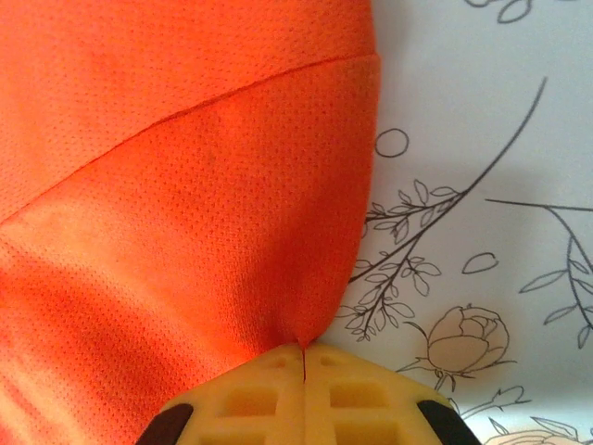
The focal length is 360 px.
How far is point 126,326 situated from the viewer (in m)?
0.098

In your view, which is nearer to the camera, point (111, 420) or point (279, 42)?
point (279, 42)

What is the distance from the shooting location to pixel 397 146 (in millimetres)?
69

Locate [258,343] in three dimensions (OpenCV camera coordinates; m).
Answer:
(-0.010, 0.030, 0.088)

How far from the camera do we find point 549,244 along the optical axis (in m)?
0.067

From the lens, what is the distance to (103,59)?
0.071 meters

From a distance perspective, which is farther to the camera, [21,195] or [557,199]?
[21,195]

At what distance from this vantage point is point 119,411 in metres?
0.104

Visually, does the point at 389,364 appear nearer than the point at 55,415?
Yes

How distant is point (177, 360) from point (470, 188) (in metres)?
0.085

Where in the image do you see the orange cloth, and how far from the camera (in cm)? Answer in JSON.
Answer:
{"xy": [186, 213], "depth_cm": 7.7}

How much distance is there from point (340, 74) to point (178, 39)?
3.2cm

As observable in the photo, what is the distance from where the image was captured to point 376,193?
7.3 cm

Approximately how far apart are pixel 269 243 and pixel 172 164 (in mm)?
26

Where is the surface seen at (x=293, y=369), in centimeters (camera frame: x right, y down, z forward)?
(-0.1, 3.1, 7.5)

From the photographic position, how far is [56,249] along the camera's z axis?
0.306 feet

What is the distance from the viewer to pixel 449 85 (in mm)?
63

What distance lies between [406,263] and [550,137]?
35 millimetres
